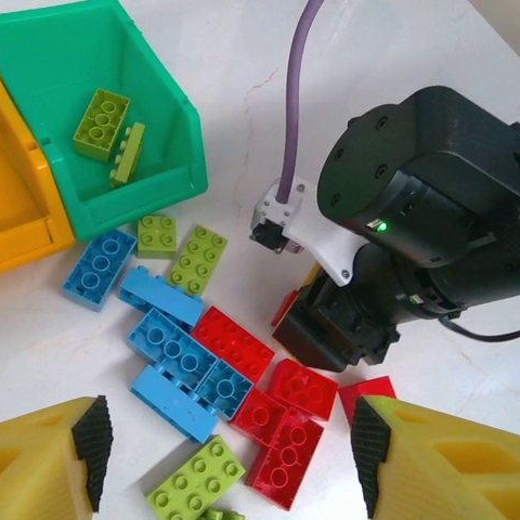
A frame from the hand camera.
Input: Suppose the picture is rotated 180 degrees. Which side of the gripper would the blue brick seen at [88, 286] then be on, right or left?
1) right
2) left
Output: 1
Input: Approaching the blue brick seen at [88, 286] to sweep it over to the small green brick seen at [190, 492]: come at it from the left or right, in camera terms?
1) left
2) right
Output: 1
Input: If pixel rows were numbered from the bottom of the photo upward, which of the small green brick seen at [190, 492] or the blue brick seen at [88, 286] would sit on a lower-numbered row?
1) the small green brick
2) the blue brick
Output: 1
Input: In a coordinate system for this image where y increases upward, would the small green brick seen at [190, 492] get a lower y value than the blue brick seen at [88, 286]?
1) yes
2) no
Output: 1
